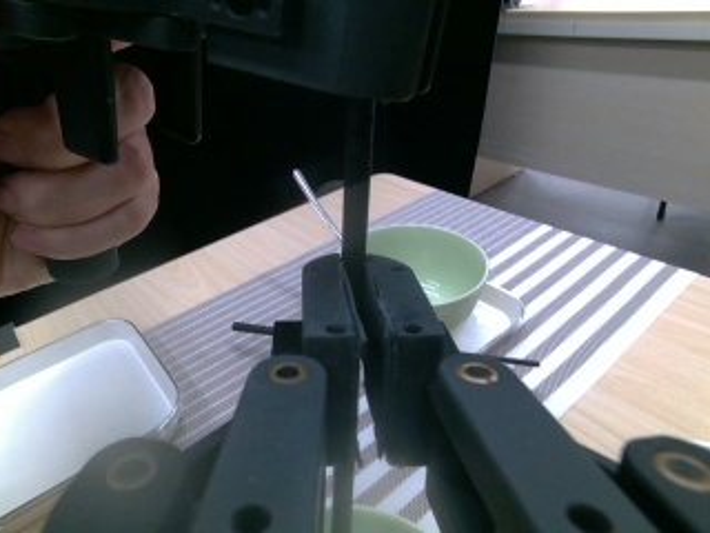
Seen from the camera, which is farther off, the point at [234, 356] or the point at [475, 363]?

I'd go with the point at [234, 356].

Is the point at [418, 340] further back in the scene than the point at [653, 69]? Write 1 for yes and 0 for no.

0

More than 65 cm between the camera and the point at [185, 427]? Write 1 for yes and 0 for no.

0

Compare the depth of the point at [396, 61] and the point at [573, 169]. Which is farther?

The point at [573, 169] is further away.

